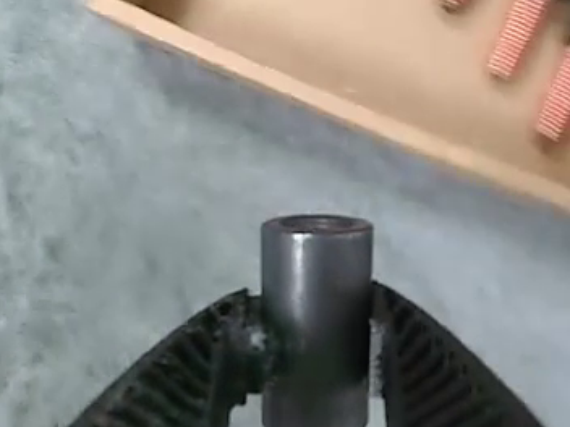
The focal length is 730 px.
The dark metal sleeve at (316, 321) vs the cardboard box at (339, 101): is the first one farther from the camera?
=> no
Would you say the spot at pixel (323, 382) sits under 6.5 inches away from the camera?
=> yes
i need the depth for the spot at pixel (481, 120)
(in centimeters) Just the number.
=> 24.3
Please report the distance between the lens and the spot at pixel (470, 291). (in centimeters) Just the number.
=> 24.7
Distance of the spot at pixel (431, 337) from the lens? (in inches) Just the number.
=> 4.7
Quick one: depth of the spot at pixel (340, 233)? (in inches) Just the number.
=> 4.8
